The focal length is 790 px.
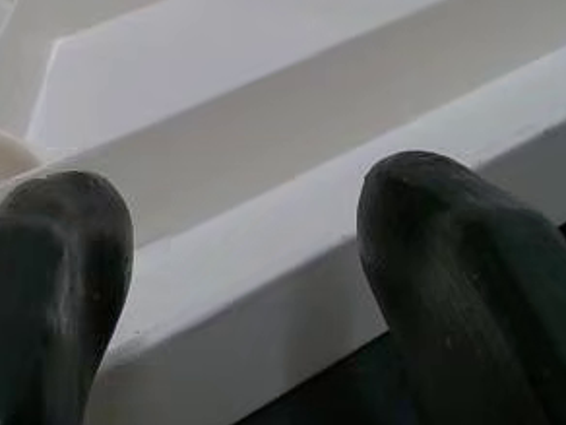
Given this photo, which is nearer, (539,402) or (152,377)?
(539,402)

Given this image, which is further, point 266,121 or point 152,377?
point 266,121

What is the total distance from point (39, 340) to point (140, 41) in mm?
174

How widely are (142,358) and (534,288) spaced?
5.6 cm

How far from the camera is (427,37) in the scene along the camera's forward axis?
16.8 cm

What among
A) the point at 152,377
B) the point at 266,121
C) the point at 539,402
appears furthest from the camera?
the point at 266,121

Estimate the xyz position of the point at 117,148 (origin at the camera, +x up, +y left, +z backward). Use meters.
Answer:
(0.011, 0.029, -0.135)

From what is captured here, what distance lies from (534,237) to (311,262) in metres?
0.050

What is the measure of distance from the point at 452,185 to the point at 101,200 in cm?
3.9

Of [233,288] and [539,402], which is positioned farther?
[233,288]

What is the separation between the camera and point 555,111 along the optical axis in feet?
0.474

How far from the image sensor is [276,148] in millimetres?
157

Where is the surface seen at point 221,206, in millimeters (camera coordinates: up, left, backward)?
(1, 12, -154)

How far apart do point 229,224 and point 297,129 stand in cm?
2.4

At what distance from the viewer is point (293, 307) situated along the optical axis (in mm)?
125

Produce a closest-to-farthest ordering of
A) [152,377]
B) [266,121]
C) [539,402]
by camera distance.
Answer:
[539,402] → [152,377] → [266,121]

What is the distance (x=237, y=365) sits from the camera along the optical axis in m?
0.123

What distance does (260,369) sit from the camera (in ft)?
0.422

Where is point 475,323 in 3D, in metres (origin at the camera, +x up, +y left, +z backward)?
(-0.009, -0.017, -0.072)

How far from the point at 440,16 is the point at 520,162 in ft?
0.138

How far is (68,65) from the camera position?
0.214 m

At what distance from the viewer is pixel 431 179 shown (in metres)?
0.090

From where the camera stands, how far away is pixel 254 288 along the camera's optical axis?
0.381 ft
